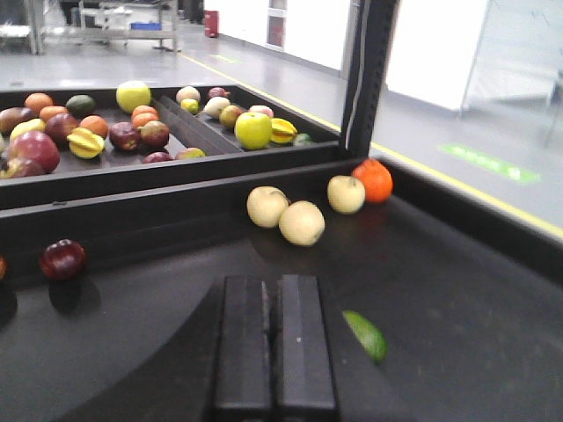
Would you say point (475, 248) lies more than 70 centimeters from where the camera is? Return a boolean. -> true
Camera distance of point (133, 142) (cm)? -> 114.3
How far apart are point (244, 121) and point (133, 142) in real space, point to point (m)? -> 0.306
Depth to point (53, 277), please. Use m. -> 0.641
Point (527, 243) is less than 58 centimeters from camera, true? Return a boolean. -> false
